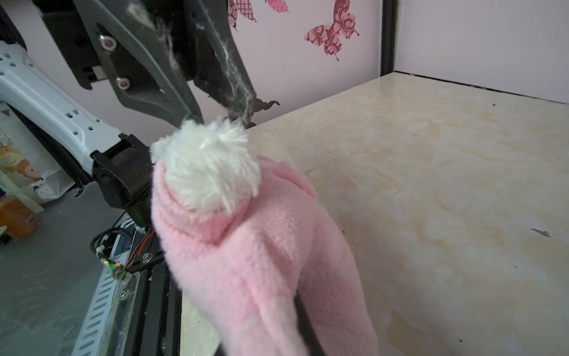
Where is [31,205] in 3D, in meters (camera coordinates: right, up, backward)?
(-0.633, -0.064, -0.499)

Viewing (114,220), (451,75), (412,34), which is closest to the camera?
(114,220)

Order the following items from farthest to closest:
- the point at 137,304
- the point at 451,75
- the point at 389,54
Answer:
the point at 389,54
the point at 451,75
the point at 137,304

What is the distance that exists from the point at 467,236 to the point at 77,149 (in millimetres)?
515

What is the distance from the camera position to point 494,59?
0.52 meters

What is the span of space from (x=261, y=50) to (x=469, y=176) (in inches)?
21.87

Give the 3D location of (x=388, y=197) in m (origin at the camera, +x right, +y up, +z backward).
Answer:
(0.154, -0.026, -0.341)

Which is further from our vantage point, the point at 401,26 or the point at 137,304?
the point at 401,26

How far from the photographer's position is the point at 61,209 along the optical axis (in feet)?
1.66

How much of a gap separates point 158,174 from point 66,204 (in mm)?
689

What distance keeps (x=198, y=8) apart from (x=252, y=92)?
4.8 centimetres

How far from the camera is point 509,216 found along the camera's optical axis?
0.28 meters

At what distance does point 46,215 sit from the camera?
0.50 meters

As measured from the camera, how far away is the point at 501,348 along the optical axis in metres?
0.20

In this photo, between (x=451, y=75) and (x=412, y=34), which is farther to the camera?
(x=412, y=34)

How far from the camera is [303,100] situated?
28.84 inches

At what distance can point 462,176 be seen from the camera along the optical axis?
342mm

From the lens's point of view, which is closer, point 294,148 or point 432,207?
point 432,207

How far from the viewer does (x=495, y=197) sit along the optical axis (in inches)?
12.01

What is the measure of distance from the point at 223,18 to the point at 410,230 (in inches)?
11.89

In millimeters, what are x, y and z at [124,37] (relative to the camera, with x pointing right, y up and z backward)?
(-66, 54, -81)

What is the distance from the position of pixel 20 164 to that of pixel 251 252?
2.512 ft

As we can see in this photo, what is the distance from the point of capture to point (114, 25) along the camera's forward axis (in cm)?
7.9
